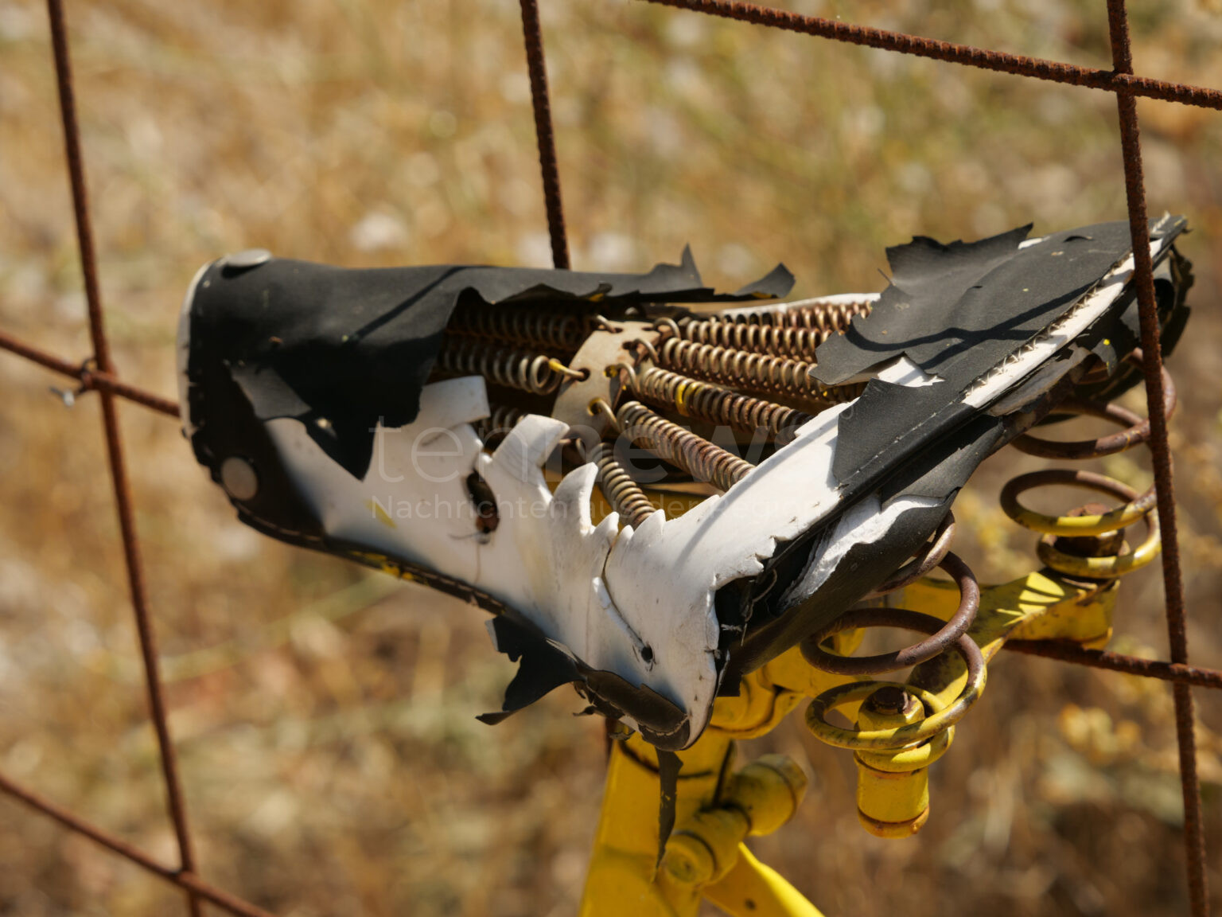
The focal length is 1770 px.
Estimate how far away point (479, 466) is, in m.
0.464
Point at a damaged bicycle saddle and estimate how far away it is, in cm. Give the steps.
Position in the image: (626, 407)
Opposite edges: (208, 466), (1176, 334)
Span in the image = √((1176 - 208)² + (466 - 334)²) = 977 px
Physical span ≈ 25.2 cm
Depth = focal length · physical span / span in the image = 1770 · 25.2 / 977 = 45.7 cm
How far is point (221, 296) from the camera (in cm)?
50.2
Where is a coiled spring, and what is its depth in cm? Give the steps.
Position in the image: (1087, 519)
Opposite edges: (1069, 575), (1133, 353)
Span in the image = √((1133 - 1069)² + (575 - 353)²) = 231 px
Physical span ≈ 6.1 cm
Depth = focal length · physical span / span in the image = 1770 · 6.1 / 231 = 46.7 cm
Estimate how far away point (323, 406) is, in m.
0.484
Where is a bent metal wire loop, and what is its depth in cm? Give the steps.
Position in the image: (914, 649)
Opposite edges: (821, 670), (979, 598)
Span in the image = √((979 - 821)² + (670 - 598)²) = 174 px
Physical span ≈ 4.0 cm
Depth = focal length · physical span / span in the image = 1770 · 4.0 / 174 = 40.7 cm
